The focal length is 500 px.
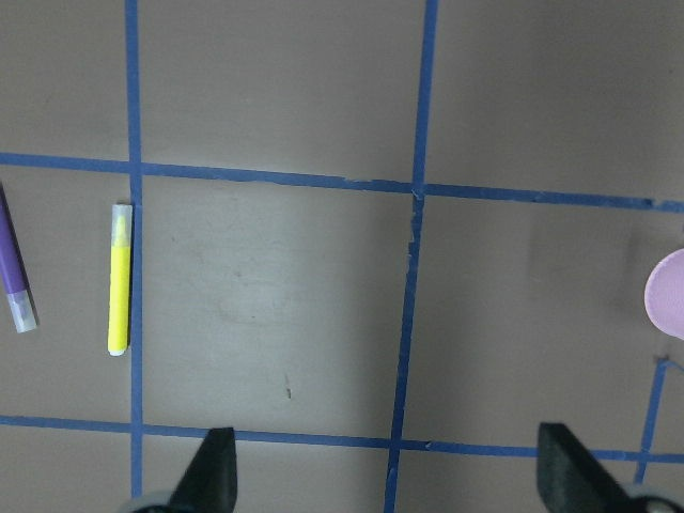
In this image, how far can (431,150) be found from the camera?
1.380 feet

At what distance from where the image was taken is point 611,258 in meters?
0.44

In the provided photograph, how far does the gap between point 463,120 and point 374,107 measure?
0.247 feet

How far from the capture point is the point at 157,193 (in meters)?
0.42

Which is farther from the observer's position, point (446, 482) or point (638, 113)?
point (446, 482)

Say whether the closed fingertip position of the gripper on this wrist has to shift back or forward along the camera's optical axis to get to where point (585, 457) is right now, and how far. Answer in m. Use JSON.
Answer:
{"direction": "back", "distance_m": 0.038}

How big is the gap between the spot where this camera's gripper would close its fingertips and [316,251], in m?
0.28

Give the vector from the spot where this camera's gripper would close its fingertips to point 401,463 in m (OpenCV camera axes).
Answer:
(0.041, 0.138, 0.312)

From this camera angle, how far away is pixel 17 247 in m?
0.43

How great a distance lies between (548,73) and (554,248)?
0.15 meters

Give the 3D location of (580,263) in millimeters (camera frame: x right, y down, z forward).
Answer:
(210, 4, 441)

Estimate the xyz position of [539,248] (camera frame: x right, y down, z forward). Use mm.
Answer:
(171, -9, 438)

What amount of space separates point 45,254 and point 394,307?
30.9cm

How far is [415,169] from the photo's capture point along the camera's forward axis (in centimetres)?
42.3

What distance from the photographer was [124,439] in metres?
0.46

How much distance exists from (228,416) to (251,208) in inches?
7.65

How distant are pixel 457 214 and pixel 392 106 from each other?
107 millimetres

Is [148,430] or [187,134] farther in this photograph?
[148,430]

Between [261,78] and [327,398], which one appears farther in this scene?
[327,398]

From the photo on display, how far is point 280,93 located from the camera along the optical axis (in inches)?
16.13

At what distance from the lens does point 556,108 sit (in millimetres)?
416

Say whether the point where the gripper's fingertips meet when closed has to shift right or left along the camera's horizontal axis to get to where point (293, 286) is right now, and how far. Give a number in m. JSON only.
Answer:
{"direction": "left", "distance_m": 0.058}

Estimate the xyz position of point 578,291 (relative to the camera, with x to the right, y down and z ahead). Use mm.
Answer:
(210, 29, 446)

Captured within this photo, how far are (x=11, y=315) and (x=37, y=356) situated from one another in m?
0.04

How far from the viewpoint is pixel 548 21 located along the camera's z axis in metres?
0.40
